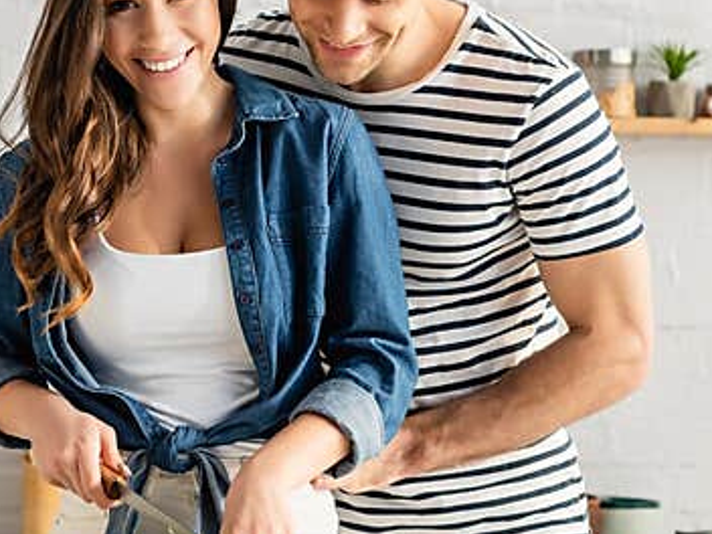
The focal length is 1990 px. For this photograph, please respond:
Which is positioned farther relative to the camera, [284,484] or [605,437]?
[605,437]

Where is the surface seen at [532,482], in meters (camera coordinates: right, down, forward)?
(0.21, 0.26, 2.40)

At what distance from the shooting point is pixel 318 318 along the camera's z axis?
79.5 inches

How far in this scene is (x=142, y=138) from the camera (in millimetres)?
2118

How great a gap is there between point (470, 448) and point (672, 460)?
1.77 m

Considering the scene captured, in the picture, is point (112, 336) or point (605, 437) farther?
point (605, 437)

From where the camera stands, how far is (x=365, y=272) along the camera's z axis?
2.05 metres

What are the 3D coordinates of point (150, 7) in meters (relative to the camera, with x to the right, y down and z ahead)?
(-0.21, -0.27, 2.04)

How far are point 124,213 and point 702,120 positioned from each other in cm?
202

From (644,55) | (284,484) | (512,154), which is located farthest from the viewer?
(644,55)

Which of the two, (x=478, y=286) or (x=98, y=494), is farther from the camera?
(x=478, y=286)

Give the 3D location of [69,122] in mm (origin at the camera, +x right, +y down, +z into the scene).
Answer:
(-295, -149, 2042)

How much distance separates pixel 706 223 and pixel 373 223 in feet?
6.75

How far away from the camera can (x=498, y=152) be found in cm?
228

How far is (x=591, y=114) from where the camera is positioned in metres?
2.30

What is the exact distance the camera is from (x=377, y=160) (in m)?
2.19

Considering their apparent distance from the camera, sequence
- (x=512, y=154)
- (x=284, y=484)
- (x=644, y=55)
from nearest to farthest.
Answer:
(x=284, y=484)
(x=512, y=154)
(x=644, y=55)

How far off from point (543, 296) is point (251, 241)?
1.76 feet

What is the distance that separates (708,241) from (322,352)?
2097 mm

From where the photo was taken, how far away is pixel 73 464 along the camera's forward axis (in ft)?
6.23

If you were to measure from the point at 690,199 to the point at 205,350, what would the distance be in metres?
2.13

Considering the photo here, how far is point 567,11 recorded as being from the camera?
3989 mm

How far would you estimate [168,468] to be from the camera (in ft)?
6.57
